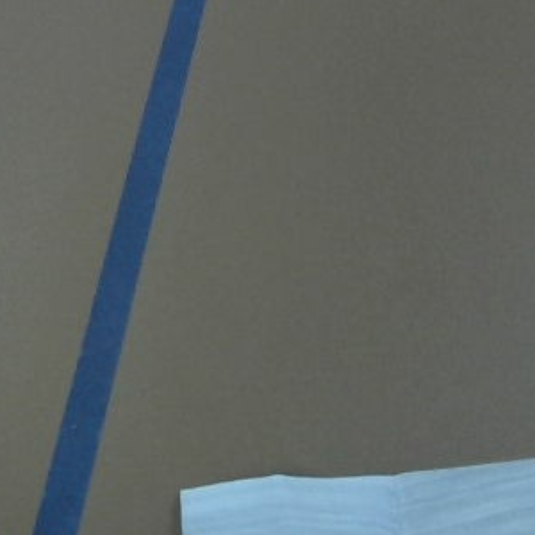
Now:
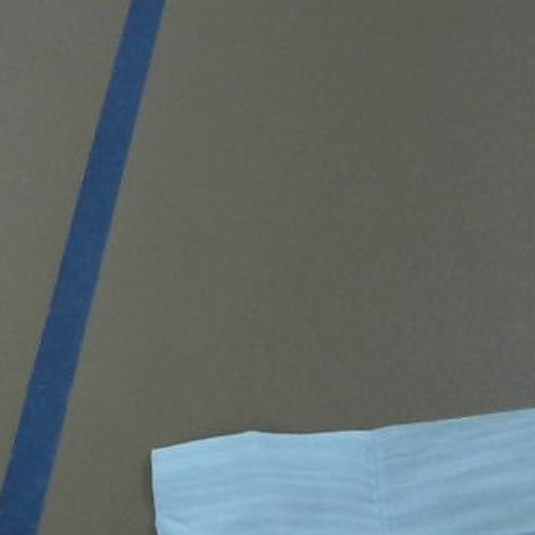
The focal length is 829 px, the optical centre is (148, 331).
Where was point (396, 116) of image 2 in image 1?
[418, 166]
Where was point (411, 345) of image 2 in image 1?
[431, 391]
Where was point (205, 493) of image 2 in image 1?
[233, 534]
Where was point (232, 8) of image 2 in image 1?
[259, 56]
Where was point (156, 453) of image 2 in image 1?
[185, 494]
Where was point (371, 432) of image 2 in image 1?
[394, 477]
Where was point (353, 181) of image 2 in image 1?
[376, 229]
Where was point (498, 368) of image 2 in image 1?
[516, 416]
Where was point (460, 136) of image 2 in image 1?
[480, 187]
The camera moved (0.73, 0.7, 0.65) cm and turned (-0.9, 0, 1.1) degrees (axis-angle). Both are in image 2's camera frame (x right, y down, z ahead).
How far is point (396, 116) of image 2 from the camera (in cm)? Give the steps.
Match in image 1: (418, 166)
Lens distortion: small
With the camera's turn undone = (418, 166) rotated by (0.9, 0, -1.1) degrees = (416, 147)
Disparity in y = 147 − 116 = 31 px
Pixels from centre = 147 − 331 = -184 px
Depth = (focal length × move down − pixels from centre × move ahead) / disparity = (829 × 0.7 − (-184) × 0.65) / 31 = (580.3 − (-119.6)) / 31 = 699.9 / 31 = 22.6 cm
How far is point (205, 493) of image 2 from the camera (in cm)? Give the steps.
Match in image 1: (233, 534)
Lens distortion: small
With the camera's turn undone = (233, 534) rotated by (0.9, 0, -1.1) degrees = (236, 519)
Disparity in x = 236 − 205 = 31 px
Pixels from centre = 236 − 148 = 88 px
Depth = (focal length × move right − pixels from centre × move ahead) / disparity = (829 × 0.73 − 88 × 0.65) / 31 = (605.17 − 57.2) / 31 = 547.97 / 31 = 17.7 cm
